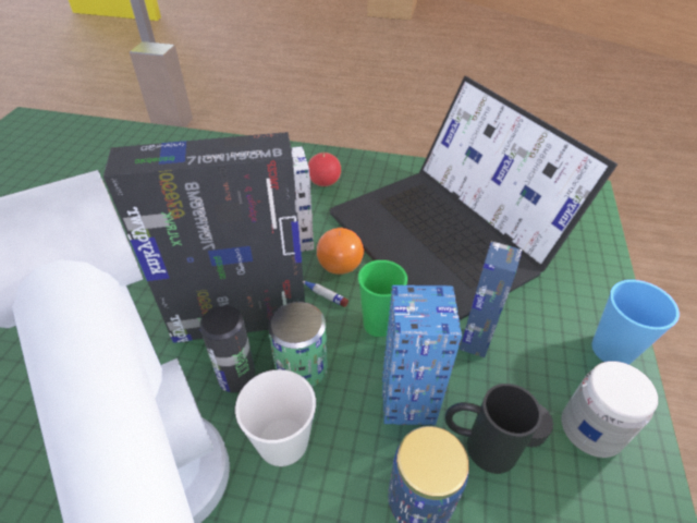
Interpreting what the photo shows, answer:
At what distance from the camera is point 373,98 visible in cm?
262.7

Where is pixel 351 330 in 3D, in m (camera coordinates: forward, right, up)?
(0.772, 0.004, -0.107)

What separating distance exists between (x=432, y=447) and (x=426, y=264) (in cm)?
38.7

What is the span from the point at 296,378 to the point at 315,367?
0.066 metres

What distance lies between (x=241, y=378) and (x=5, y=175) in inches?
29.80

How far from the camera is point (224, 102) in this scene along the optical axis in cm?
258.3

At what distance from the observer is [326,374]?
0.718 metres

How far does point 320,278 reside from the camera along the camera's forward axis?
0.847 meters

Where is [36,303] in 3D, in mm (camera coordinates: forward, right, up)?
(389, -243, -33)

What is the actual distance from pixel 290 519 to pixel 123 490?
11.34 inches

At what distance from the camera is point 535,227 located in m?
0.849

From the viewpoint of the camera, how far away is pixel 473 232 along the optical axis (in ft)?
2.989

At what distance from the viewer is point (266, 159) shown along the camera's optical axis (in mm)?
555

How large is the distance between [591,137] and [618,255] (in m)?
1.735

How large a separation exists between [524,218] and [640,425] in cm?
39.2

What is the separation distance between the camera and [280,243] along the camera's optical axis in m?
0.647

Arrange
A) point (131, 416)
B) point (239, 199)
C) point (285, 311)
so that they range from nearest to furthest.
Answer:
point (131, 416), point (239, 199), point (285, 311)

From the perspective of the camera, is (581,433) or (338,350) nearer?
(581,433)

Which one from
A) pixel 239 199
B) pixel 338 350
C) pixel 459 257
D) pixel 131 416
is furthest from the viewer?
pixel 459 257

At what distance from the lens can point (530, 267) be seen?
85.2 centimetres

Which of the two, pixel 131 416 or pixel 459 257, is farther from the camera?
pixel 459 257

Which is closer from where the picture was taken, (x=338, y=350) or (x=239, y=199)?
(x=239, y=199)

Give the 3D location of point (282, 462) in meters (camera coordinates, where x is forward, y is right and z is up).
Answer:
(0.613, -0.081, -0.247)
